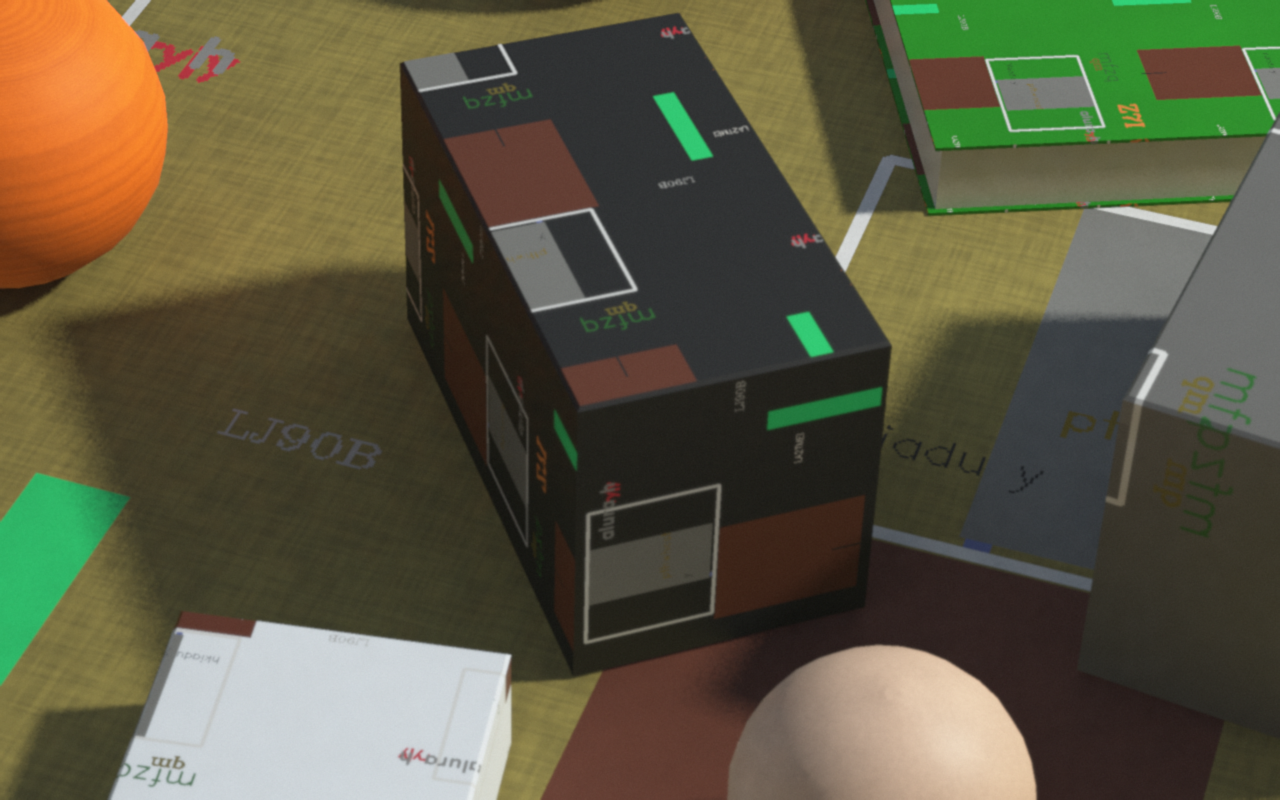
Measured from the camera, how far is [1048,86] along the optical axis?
758 millimetres

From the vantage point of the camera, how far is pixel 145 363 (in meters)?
0.70

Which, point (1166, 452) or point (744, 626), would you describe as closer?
point (1166, 452)

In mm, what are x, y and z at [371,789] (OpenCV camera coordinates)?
(-50, 72, 572)

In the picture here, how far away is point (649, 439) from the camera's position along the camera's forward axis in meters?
0.59

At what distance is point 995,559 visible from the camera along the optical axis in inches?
26.02

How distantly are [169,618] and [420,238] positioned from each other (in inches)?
4.08

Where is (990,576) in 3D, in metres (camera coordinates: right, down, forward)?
(0.074, 0.037, 0.657)

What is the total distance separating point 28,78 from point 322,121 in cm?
11.1

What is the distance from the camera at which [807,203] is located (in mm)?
753

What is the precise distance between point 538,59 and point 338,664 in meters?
0.15

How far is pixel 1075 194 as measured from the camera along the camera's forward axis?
2.471 ft

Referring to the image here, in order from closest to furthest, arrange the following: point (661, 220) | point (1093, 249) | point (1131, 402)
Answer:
point (1131, 402) < point (661, 220) < point (1093, 249)

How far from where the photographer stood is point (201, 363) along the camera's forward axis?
0.70m

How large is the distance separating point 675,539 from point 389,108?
20.4 centimetres

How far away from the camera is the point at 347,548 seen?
2.160 ft

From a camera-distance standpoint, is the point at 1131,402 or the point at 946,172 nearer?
the point at 1131,402
